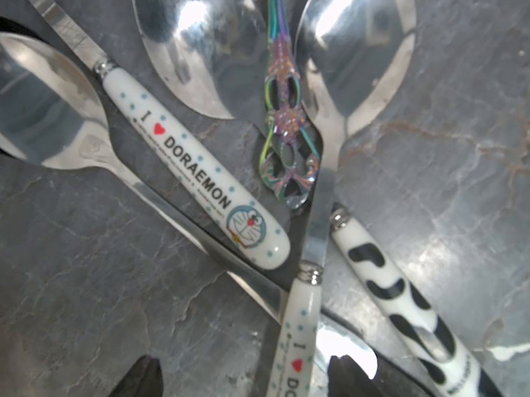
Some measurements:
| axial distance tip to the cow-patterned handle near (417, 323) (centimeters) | 1.3 |
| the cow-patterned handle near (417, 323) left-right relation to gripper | right |
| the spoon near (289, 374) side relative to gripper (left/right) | right |
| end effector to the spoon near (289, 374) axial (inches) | 0.2 |
